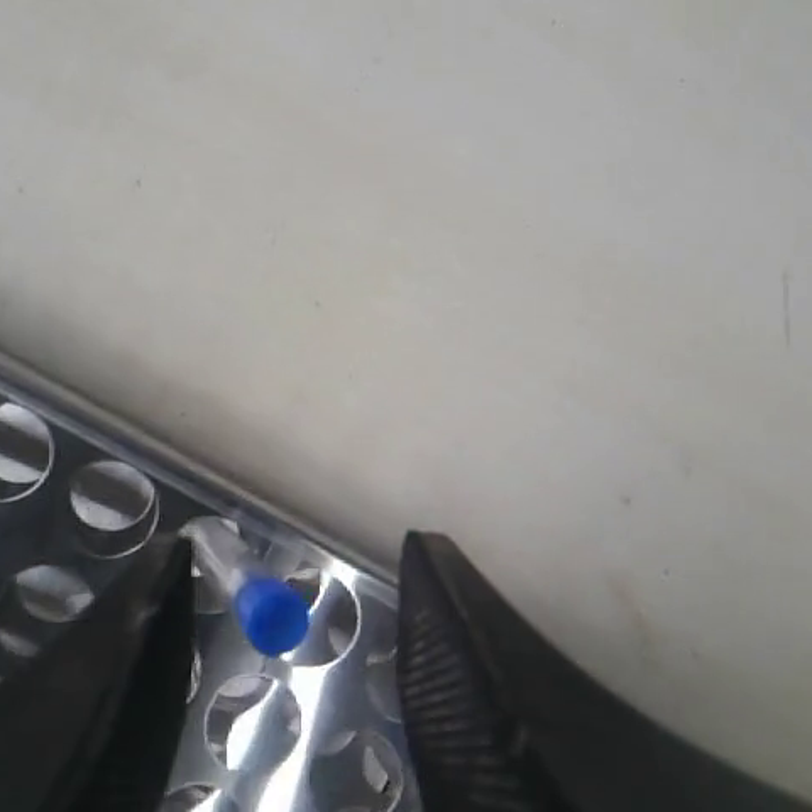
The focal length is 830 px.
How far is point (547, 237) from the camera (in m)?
0.29
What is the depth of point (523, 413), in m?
0.29
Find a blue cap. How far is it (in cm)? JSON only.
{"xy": [274, 616], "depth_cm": 15.0}
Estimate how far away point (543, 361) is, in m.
0.29
